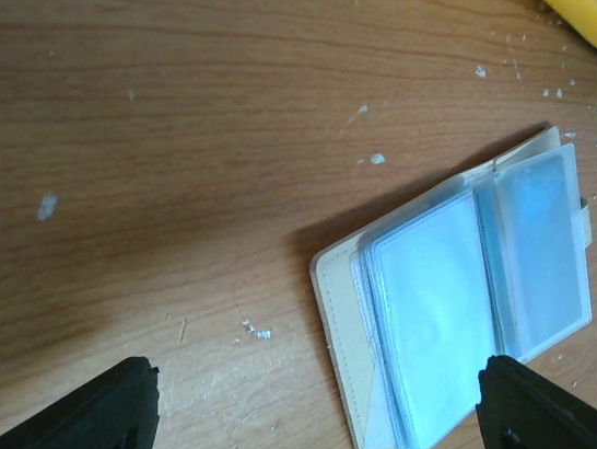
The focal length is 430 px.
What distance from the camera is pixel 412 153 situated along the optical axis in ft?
0.53

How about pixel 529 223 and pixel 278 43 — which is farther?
pixel 529 223

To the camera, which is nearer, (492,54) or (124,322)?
(124,322)

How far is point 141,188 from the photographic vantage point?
113 millimetres

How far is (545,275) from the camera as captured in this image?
195 mm

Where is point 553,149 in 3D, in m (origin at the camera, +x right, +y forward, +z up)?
(0.124, 0.203, 0.036)

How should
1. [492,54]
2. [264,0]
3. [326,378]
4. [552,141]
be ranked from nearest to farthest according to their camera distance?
[264,0] < [326,378] < [492,54] < [552,141]

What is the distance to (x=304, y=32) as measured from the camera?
133mm

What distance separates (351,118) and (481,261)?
0.261 ft

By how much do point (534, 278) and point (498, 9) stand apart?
12.0 cm

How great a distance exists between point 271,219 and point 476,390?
0.12 metres

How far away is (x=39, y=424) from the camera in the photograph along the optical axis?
6.5cm

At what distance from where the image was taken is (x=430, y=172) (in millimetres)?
169

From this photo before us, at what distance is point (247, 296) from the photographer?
0.433ft

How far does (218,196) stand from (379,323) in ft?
0.23

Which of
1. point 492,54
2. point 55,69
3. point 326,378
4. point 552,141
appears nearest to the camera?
point 55,69

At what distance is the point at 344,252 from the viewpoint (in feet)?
0.46

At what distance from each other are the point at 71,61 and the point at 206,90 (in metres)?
0.03

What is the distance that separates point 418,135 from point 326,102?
0.04 m

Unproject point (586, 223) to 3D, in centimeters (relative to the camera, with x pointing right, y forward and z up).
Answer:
(15.8, 22.9, 0.0)

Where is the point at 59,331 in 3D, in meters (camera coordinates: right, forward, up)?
(-0.059, 0.106, -0.026)

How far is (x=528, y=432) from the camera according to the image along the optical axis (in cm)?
7.5

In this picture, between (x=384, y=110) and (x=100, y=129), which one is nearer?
(x=100, y=129)
